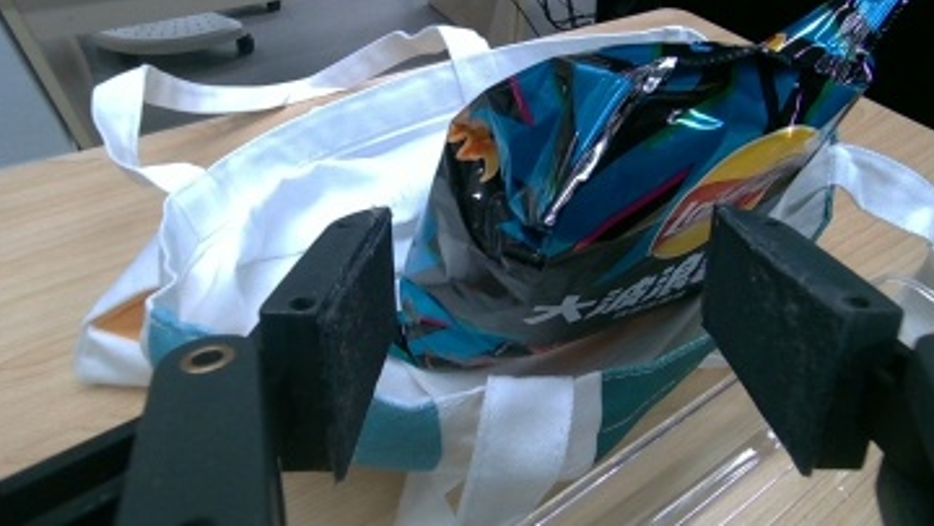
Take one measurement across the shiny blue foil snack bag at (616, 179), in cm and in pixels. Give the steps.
Physical size: about 16.4 cm
Edge pixels: (407, 256), (865, 88)
Apparent size = sqrt((865 - 407)^2 + (256 - 88)^2) = 488 px
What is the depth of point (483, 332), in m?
0.21
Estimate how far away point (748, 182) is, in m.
0.16
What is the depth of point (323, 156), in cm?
32.0
